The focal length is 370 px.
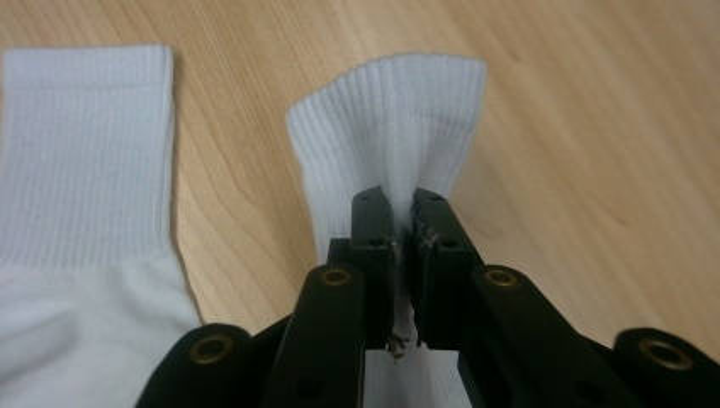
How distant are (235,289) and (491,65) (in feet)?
0.548

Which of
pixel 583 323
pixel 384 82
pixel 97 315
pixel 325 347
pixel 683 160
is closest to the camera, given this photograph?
pixel 325 347

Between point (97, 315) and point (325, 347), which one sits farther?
point (97, 315)

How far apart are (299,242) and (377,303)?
9.2cm

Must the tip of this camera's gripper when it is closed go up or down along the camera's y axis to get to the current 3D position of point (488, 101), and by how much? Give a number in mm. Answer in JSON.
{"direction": "up", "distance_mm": 59}

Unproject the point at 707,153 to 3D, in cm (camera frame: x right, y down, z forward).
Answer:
(18.3, -2.6, 19.3)

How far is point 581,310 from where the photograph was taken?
172mm

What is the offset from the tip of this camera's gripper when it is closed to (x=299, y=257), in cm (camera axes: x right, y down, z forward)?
(-3.5, 1.7, 5.2)

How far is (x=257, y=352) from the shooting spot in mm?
61

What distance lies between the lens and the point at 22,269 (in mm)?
153

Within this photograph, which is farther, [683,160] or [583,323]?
[683,160]

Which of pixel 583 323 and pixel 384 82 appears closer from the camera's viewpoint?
pixel 384 82

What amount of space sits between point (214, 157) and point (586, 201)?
0.593 ft

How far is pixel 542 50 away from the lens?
0.195 m

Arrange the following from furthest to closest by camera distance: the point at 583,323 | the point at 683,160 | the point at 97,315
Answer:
the point at 683,160, the point at 583,323, the point at 97,315

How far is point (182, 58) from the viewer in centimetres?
17.6

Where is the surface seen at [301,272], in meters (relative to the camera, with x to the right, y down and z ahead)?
(-0.026, 0.031, 0.164)

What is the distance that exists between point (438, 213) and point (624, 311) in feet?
0.470

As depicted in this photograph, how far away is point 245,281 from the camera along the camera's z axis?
161 millimetres

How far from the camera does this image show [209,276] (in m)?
0.160

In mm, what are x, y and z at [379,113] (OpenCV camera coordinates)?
(7, -30, 122)

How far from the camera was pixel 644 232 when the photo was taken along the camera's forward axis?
182mm

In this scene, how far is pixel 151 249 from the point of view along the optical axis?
0.158m

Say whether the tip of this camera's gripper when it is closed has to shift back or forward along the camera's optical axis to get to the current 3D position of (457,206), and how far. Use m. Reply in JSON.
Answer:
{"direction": "forward", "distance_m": 0.063}

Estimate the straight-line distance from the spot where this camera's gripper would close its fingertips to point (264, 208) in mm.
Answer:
76

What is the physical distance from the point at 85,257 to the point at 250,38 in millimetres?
124
